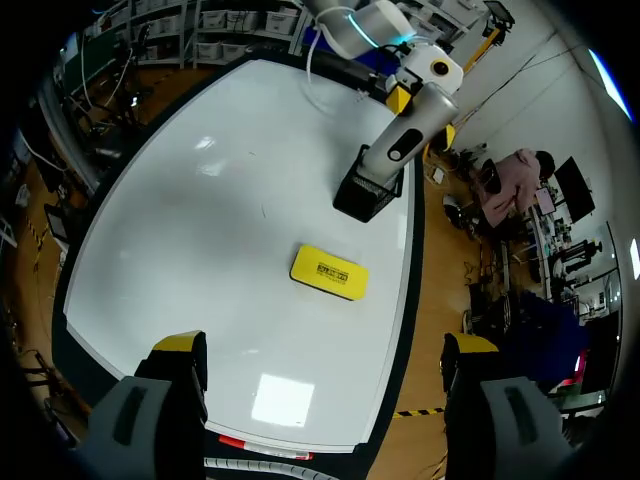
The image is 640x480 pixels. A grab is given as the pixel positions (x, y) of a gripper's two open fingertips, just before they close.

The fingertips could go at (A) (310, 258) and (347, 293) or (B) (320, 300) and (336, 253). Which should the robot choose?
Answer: B

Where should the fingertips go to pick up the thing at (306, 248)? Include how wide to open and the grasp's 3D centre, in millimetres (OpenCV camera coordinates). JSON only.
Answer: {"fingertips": [[321, 299], [335, 254]], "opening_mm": 73, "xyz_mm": [5, 46, 309]}

